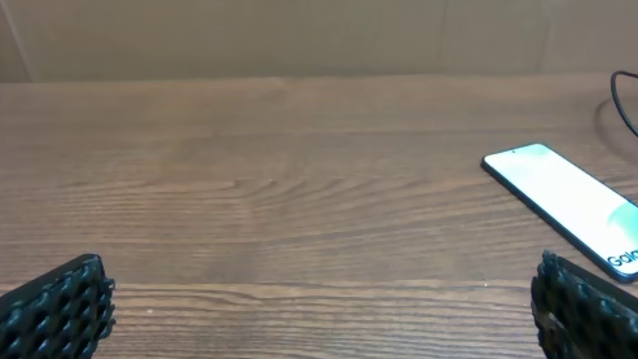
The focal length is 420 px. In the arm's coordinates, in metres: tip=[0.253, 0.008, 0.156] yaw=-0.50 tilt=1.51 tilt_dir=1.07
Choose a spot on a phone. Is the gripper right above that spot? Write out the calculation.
Phone: pixel (583, 208)
Where the gripper would land: below the image
Error right in the image ≈ 0.223 m
Error up in the image ≈ 0.204 m
Image right, in the arm's axes = (cos(yaw), sin(yaw)) = (cos(-0.50), sin(-0.50)) = (0.878, -0.479)
Image up, in the arm's axes = (-sin(yaw), cos(yaw)) = (0.479, 0.878)
Move = error right × image right + error up × image up = 0.223 × (0.878, -0.479) + 0.204 × (0.479, 0.878) = (0.294, 0.072) m
New position = tip + move = (0.253, 0.008) + (0.294, 0.072) = (0.547, 0.080) m
Length of the move = √(0.294² + 0.072²) = 0.303 m
Lined up (within 0.02 m)? 0.303 ≥ 0.02, so no
